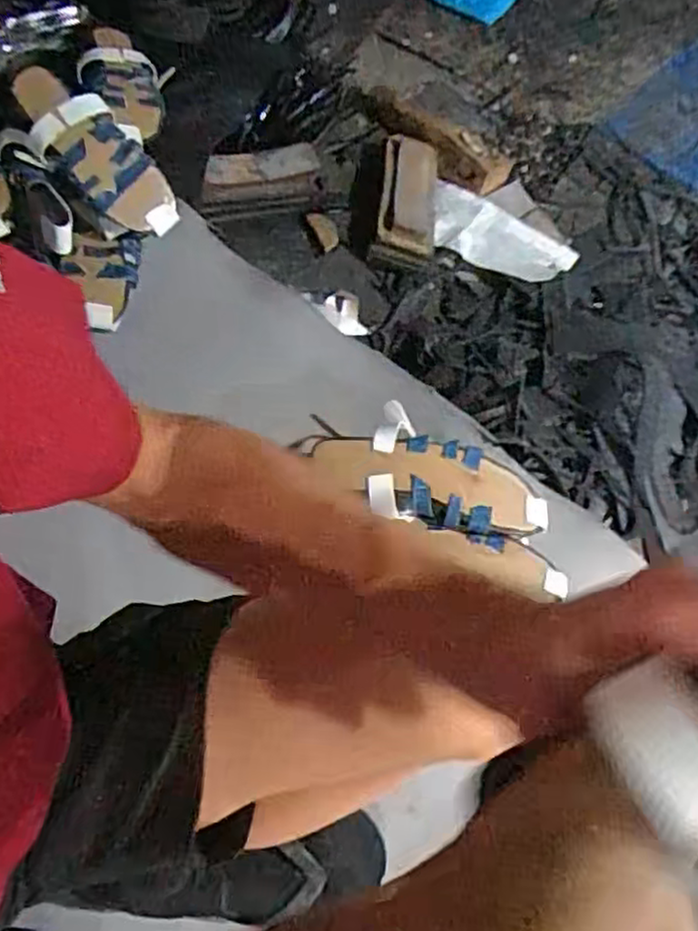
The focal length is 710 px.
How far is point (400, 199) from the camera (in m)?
1.041
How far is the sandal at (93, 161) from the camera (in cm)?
86.0
